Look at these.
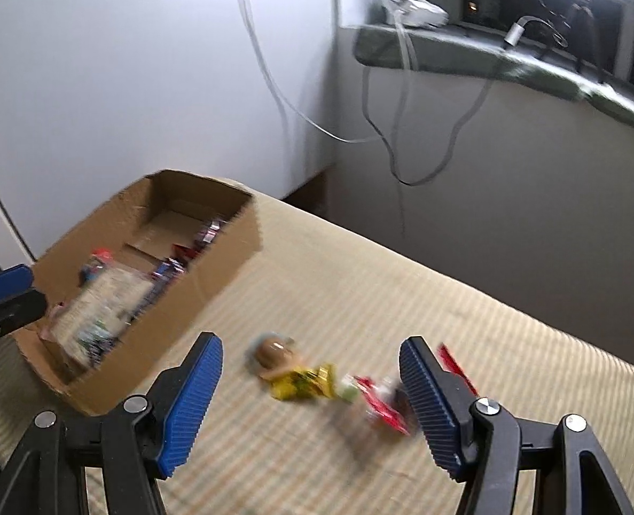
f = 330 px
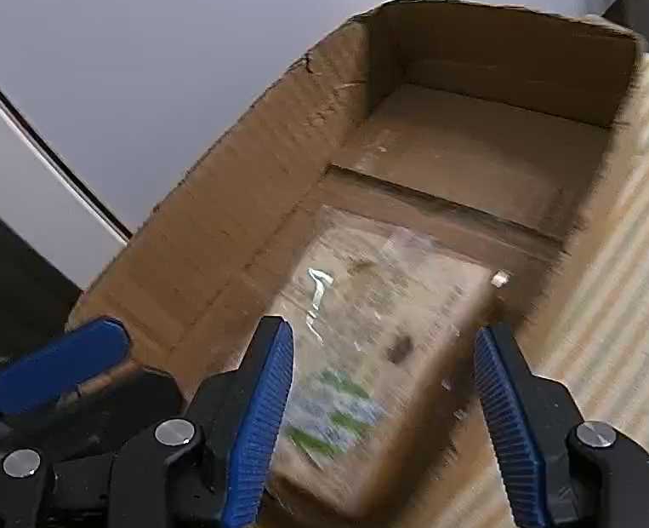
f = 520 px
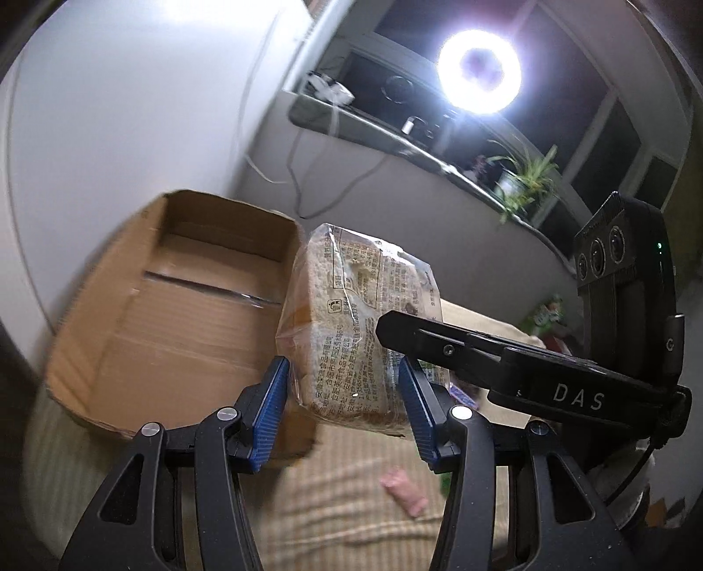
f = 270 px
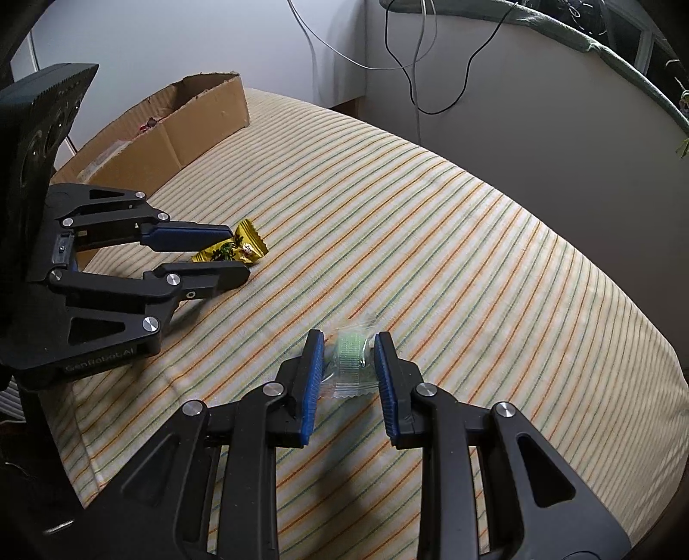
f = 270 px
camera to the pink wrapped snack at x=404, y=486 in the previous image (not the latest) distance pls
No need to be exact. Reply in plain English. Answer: 18 centimeters or so.
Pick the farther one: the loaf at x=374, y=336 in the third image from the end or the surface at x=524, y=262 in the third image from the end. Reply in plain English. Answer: The surface at x=524, y=262 in the third image from the end is deeper.
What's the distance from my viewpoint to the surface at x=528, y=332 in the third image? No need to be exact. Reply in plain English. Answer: I'd estimate 95 centimeters.
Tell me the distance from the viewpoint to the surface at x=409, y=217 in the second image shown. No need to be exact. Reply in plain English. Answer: 25 centimeters.
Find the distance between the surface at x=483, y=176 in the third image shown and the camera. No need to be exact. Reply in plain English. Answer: Its depth is about 119 centimeters.
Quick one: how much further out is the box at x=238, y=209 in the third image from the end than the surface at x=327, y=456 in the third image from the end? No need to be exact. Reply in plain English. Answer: Estimated 10 centimeters.
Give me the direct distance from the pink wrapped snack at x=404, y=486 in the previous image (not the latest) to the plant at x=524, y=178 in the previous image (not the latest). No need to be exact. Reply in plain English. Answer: 85 centimeters
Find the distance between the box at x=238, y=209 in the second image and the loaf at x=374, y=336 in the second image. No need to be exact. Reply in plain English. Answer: It comes to 11 centimeters.
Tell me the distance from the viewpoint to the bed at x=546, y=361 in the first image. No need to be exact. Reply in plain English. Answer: Maybe 23 centimeters.
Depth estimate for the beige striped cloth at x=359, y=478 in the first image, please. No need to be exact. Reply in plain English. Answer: I'd say 19 centimeters.
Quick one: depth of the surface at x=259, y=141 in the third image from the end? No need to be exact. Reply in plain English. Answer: It's about 26 centimeters away.
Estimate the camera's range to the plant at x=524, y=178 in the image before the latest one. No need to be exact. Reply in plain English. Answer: I'd estimate 64 centimeters.
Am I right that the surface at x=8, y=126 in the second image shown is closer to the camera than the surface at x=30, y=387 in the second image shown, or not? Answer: No.
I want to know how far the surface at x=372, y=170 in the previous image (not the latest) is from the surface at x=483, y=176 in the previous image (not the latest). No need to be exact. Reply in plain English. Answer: About 93 centimeters, straight-line.
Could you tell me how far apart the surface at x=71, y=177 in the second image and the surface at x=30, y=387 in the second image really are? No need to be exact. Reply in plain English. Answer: Roughly 13 centimeters.
